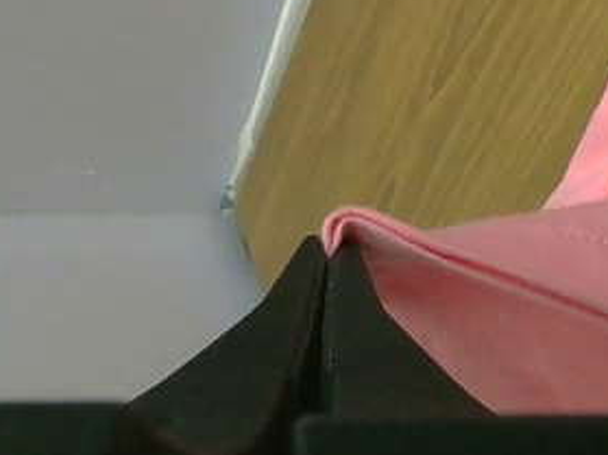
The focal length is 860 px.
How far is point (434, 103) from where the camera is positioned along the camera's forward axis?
0.403 meters

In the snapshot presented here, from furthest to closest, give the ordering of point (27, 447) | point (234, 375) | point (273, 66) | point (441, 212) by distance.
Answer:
point (273, 66) → point (441, 212) → point (234, 375) → point (27, 447)

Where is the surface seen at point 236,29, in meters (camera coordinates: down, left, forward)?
(-0.136, 0.046, 0.579)

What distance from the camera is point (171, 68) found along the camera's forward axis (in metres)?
0.591

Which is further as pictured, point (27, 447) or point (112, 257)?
point (112, 257)

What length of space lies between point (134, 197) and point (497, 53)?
38.3 centimetres

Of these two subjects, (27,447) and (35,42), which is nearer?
(27,447)

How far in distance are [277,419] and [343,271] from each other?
2.06 inches

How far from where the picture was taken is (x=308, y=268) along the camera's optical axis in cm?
12.8

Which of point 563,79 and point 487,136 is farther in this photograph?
point 487,136

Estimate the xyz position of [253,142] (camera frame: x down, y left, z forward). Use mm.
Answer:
(-64, 37, 639)

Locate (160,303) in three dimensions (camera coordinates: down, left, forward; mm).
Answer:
(54, 103, 631)

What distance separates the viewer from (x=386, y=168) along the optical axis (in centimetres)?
44.3

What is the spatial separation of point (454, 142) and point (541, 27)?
0.247 feet

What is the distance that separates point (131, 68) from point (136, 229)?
5.64 inches

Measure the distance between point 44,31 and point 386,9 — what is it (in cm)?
23.0

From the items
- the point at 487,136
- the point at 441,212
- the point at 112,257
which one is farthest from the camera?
the point at 112,257

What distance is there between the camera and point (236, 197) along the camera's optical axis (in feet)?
2.114

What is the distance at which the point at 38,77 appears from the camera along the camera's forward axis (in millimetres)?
564

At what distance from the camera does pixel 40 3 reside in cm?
52.4

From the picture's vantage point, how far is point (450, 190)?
1.291 feet

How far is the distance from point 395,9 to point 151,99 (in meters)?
0.233

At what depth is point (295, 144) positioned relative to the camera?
0.545 m
